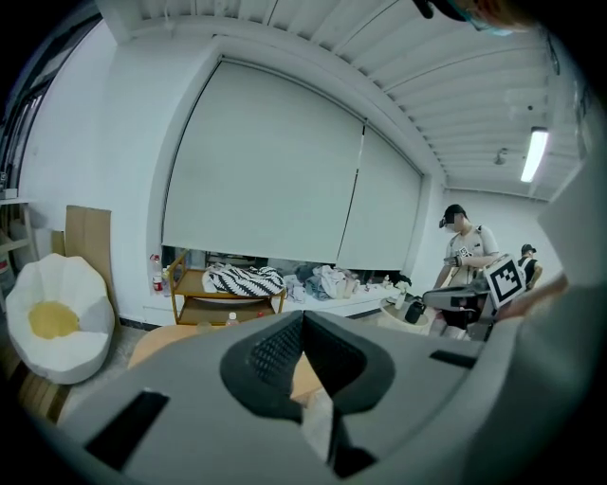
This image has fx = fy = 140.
Query: Guess how far the point at (379, 242) is from the lens. In inches, please.
Result: 74.9
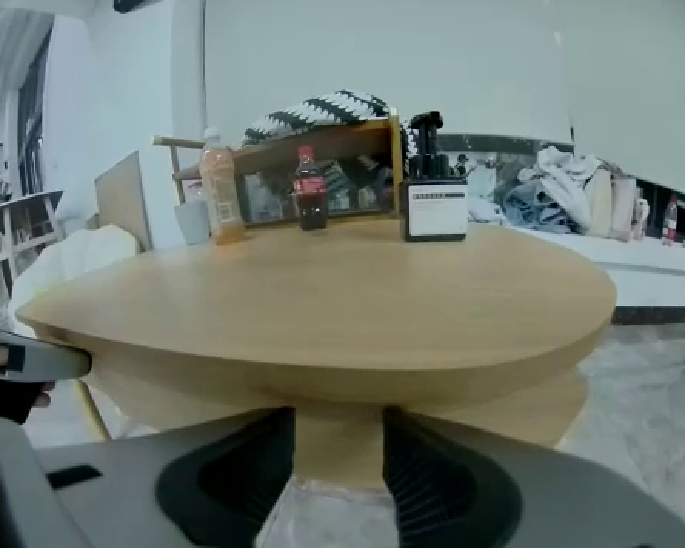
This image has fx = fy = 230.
Query: Guess how far the pump dispenser seen at (436, 203) is from the lens. In inches, please.
Result: 9.0
